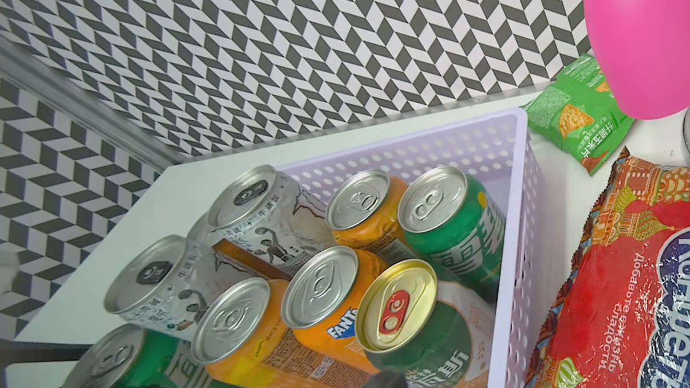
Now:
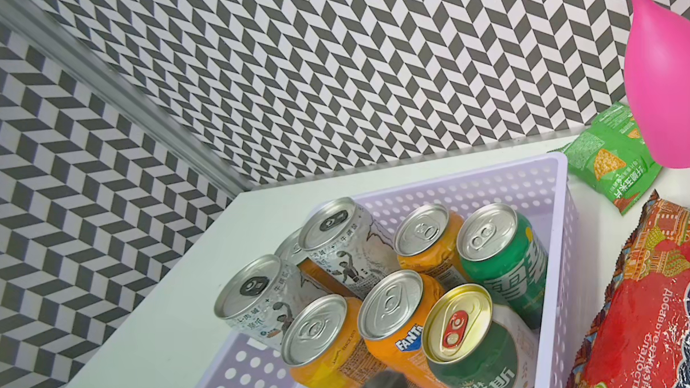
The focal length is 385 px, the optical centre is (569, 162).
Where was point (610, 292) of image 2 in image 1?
[577, 259]
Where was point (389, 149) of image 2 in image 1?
[335, 113]
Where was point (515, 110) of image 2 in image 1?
[472, 65]
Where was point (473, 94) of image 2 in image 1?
[424, 48]
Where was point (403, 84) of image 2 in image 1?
[342, 37]
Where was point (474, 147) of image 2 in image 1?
[430, 108]
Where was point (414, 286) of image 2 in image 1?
[348, 265]
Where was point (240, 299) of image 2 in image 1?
[136, 288]
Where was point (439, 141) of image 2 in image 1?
[391, 102]
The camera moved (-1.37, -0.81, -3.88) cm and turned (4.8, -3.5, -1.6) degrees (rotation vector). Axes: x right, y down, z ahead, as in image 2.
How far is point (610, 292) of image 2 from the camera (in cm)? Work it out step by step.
In image 1: (577, 259)
Lens distortion: small, but non-square pixels can throw off triangulation
Estimated depth ≈ 34.6 cm
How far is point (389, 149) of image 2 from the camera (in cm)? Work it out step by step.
In image 1: (335, 113)
Lens distortion: small
With the camera's turn undone = (335, 113) rotated by (-4.8, 3.5, 1.6) degrees = (369, 141)
Shift in x = 369 − 389 = -20 px
Pixels from centre = 369 − 569 = -200 px
Depth = (focal length × move right − pixels from centre × move ahead) / shift = (385 × (-1.37) − (-200) × (-3.88)) / (-20) = (-527.45 − 776) / (-20) = -1303.45 / (-20) = 65.2 cm
